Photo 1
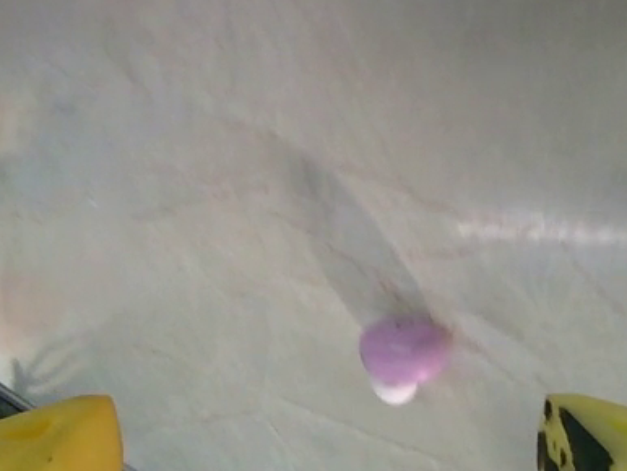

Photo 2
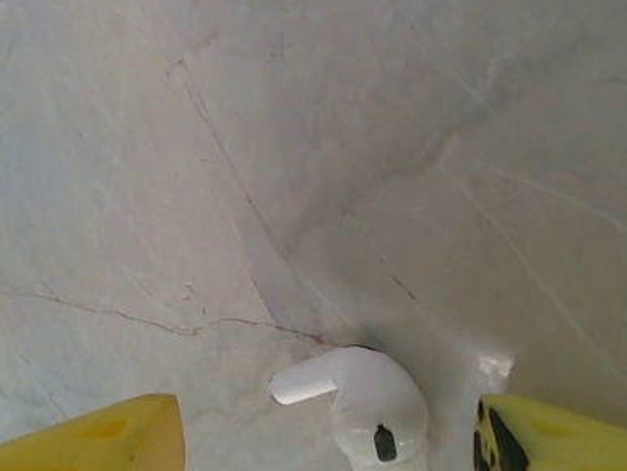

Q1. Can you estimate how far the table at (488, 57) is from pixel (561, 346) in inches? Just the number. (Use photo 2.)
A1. 1.6

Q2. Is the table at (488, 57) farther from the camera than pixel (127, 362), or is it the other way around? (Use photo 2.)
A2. pixel (127, 362)

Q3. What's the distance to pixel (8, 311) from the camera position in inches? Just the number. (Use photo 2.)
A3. 8.1

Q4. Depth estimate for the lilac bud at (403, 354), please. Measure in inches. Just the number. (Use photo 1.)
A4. 5.9

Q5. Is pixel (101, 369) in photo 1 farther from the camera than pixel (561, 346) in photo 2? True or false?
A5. true

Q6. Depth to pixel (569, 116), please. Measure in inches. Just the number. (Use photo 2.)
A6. 3.1

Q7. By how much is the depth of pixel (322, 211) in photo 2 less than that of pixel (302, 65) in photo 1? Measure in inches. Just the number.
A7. 1.5

